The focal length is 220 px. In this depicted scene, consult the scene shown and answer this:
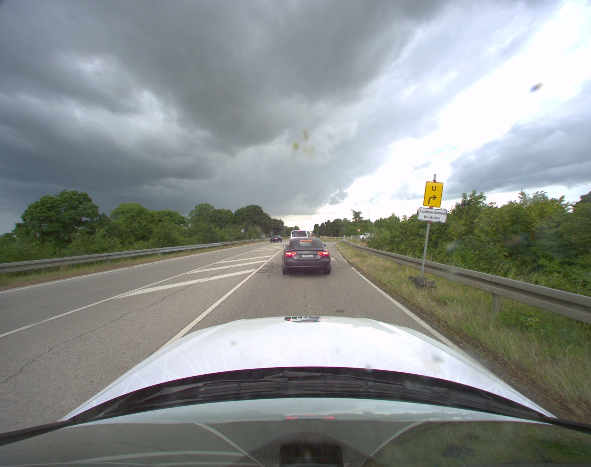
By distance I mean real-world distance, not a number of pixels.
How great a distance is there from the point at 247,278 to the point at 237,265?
3.46 m

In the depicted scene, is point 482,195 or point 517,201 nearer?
point 517,201

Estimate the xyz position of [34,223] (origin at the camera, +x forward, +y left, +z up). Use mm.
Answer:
(28215, 33887, 1139)

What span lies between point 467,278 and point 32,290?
37.3 feet

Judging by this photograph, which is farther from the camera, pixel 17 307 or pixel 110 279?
pixel 110 279

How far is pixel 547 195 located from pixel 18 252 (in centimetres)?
2882

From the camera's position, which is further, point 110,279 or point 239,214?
point 239,214

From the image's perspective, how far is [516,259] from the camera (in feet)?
44.3

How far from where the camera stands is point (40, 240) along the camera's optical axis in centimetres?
2901

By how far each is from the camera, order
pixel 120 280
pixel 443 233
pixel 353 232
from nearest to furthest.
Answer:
pixel 120 280 → pixel 443 233 → pixel 353 232

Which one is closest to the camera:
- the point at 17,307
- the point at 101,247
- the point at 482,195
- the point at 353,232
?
the point at 17,307

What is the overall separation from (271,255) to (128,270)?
8.89 m

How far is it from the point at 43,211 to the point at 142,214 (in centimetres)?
1598

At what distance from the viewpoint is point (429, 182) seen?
557 centimetres

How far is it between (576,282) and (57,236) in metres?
52.5

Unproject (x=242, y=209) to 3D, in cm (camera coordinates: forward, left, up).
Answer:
(7897, 2047, 812)

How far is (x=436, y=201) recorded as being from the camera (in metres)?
5.53

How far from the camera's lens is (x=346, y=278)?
24.4 feet

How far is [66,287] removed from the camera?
6.73m

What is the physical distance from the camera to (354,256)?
1223 cm

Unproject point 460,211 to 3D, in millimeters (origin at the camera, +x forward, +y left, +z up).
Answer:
(20608, -14949, 1898)

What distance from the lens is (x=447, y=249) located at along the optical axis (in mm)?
18762

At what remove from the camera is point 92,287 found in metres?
6.68
